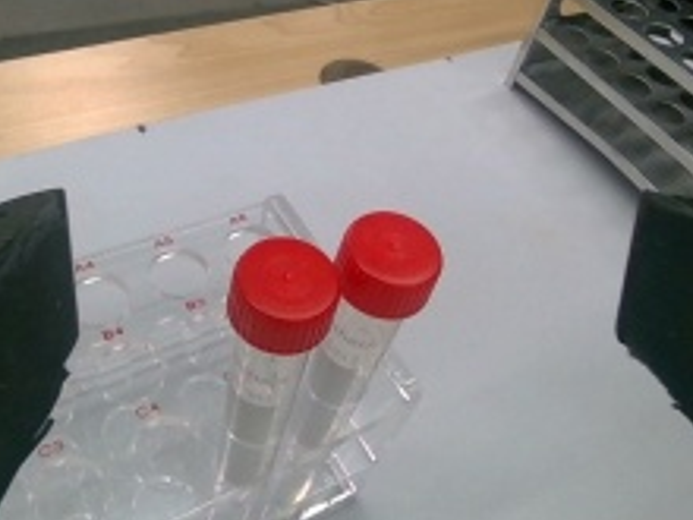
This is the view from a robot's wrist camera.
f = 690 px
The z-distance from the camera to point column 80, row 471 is 15.5 centimetres.
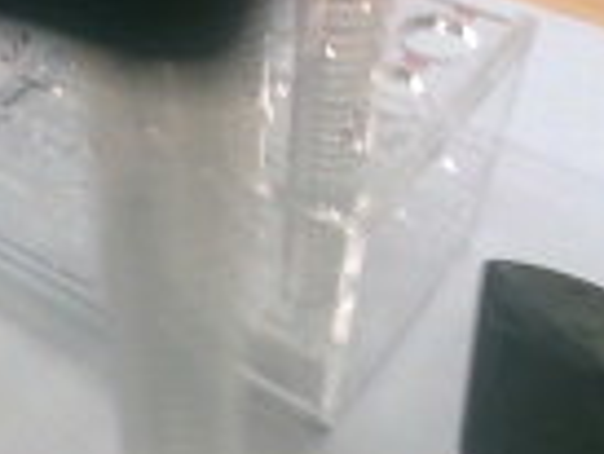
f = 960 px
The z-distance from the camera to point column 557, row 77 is 34.7 centimetres.
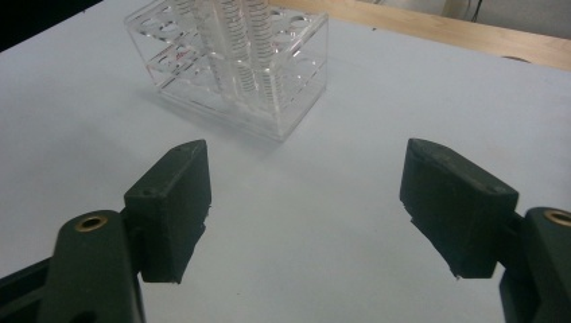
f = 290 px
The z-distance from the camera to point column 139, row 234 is 7.1 centimetres.
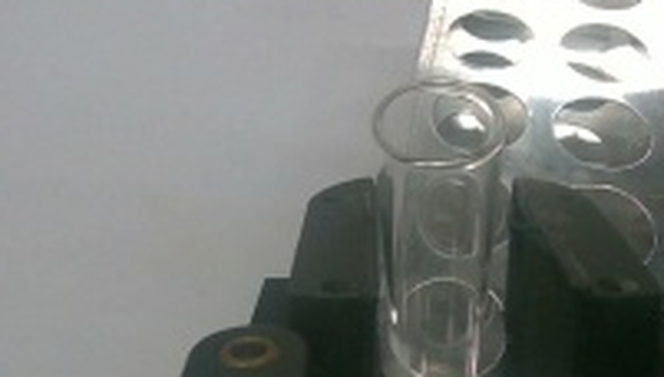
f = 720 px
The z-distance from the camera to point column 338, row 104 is 24.6 centimetres.
